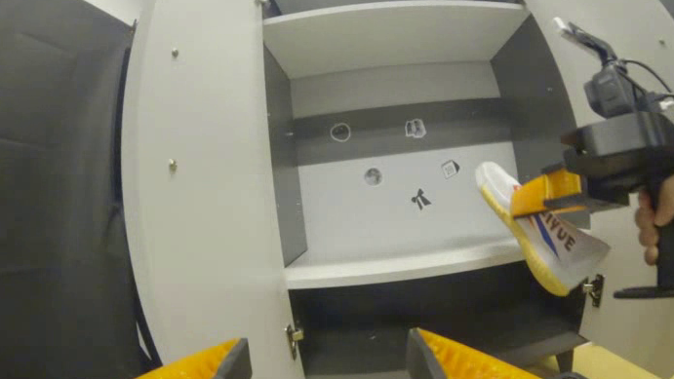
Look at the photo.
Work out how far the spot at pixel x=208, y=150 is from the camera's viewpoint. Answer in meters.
0.283
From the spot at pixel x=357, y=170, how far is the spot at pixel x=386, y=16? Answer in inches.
15.7
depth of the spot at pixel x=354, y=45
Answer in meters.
0.632
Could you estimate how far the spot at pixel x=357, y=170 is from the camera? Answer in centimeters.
72.9
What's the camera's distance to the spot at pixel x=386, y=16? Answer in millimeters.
521
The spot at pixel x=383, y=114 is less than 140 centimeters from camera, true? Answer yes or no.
yes
